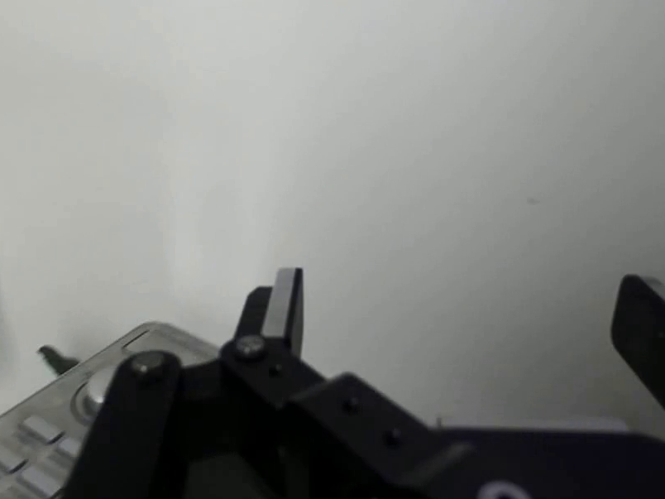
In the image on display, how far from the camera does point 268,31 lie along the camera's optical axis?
29.6cm

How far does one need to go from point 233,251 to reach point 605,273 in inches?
8.42

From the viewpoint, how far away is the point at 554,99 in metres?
0.248

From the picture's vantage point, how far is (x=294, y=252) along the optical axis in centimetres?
34.0

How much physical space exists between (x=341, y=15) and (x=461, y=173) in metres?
0.098

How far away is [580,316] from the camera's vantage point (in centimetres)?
27.7

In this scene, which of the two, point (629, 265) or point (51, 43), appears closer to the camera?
point (629, 265)

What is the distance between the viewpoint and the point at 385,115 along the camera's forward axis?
0.933 feet

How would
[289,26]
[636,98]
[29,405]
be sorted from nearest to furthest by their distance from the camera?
[636,98]
[289,26]
[29,405]

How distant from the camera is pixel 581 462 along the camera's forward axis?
0.282 ft

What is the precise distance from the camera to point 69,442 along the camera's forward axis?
29.3cm

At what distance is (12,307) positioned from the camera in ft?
1.652

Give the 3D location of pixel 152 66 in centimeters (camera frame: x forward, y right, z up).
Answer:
(33.8, -10.8, 11.0)

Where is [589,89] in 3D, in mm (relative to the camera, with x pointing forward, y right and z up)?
(240, 109, 68)

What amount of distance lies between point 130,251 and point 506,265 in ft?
0.862

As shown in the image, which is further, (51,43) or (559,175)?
(51,43)

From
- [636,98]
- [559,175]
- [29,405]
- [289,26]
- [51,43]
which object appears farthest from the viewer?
[51,43]

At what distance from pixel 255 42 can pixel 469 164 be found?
0.131 m

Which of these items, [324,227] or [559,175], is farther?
[324,227]

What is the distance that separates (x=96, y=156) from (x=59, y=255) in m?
0.105

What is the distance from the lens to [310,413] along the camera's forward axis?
93 mm

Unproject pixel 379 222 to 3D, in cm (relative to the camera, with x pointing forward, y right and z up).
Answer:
(30.7, 2.5, 1.5)

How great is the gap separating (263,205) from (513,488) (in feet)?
0.910
